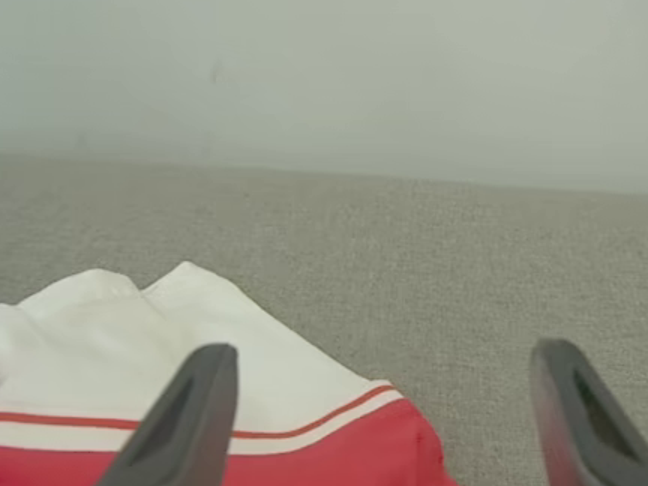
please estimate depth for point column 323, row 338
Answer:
About 0.322 meters.
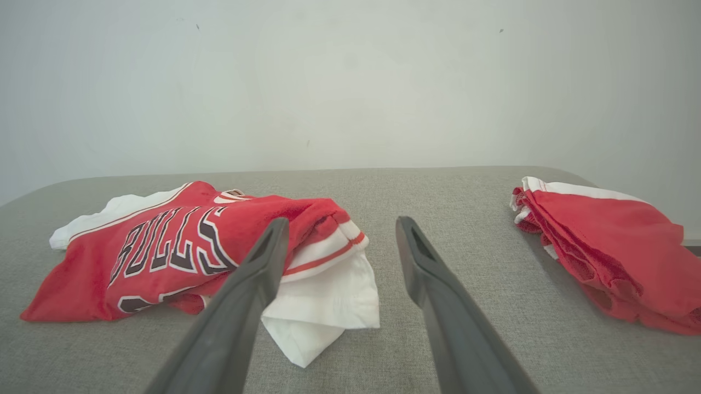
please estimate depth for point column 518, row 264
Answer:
About 0.249 meters.
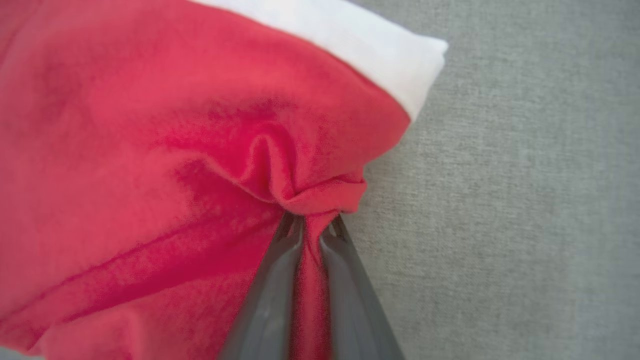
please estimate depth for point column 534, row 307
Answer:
About 0.098 meters.
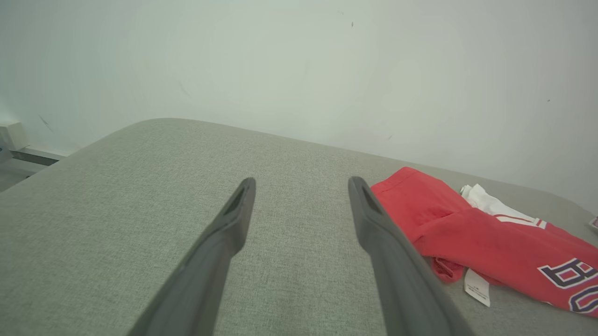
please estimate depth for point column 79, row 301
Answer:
About 0.163 meters.
